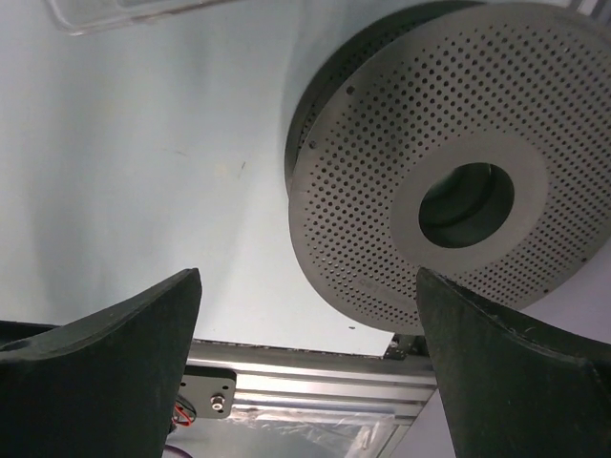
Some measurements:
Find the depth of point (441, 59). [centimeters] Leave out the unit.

16.4

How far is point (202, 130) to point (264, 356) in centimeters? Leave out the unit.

22.3

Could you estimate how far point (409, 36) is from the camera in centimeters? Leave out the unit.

15.9

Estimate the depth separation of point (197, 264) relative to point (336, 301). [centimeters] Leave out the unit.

5.9

